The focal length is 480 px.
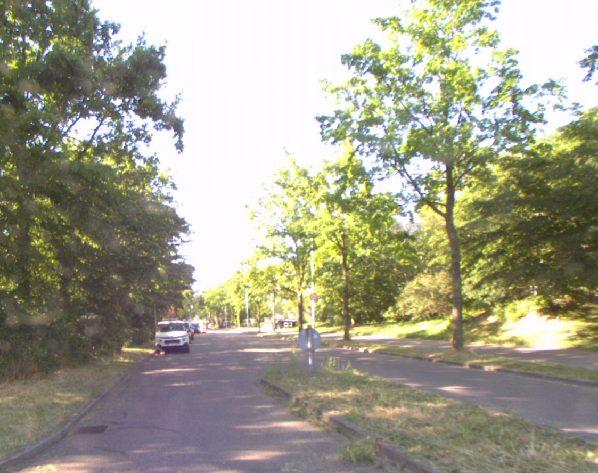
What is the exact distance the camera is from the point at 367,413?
298 inches

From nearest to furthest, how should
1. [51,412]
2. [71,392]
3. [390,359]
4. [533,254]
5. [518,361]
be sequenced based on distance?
[51,412] < [71,392] < [518,361] < [390,359] < [533,254]

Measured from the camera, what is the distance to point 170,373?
1510cm

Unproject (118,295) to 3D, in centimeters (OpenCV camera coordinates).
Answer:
(-736, 229, 1854)

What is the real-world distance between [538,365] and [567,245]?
4650 mm

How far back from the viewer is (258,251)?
4000cm

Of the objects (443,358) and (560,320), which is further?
(560,320)

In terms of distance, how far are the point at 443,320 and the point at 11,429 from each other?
3632cm

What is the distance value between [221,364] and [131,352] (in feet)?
25.5

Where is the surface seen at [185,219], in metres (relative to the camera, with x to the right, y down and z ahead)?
(-6.35, -0.99, 26.39)

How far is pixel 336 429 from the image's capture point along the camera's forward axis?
6626mm

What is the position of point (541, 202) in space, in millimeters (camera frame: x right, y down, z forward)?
(8108, -950, 20115)

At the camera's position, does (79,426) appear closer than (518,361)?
Yes

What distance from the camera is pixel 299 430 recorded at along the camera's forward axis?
7.10 metres

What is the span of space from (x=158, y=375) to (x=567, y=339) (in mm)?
17836

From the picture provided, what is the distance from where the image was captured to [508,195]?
20.9 meters

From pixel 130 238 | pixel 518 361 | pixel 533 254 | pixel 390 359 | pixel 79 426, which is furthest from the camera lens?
pixel 533 254

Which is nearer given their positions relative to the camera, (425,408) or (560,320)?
(425,408)

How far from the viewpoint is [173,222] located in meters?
25.3

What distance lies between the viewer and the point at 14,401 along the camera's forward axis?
8.57 m

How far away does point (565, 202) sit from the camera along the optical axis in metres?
19.5

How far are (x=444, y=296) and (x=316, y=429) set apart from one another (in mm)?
29572

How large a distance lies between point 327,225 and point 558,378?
19065mm
